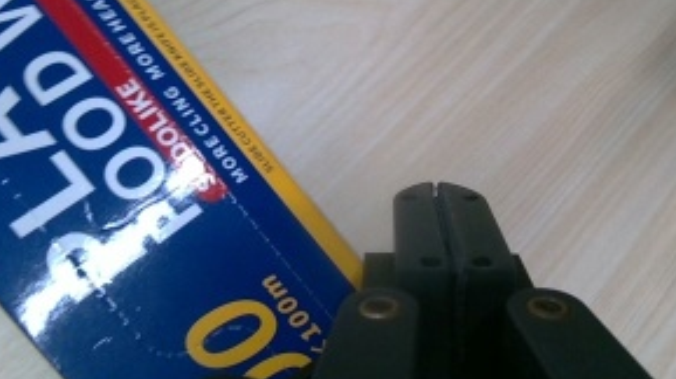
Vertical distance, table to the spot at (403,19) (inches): 0
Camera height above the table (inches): 6
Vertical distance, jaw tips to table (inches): 2
